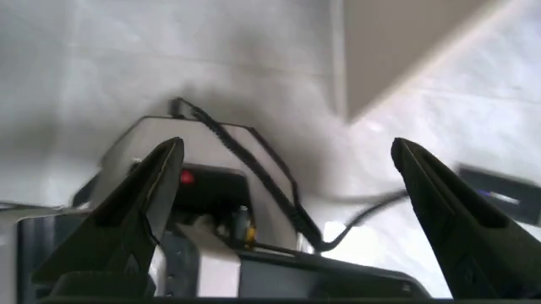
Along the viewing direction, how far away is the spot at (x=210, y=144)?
60.5cm or so.

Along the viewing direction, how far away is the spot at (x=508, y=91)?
78.0cm or so.

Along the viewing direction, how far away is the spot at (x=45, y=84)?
92.0cm or so.

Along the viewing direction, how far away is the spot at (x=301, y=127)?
84.5cm or so.

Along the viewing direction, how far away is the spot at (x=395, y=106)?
80.9cm or so.

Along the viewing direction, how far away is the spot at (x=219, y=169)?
59.1cm or so.

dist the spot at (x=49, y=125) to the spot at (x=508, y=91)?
Close to 145.9cm.

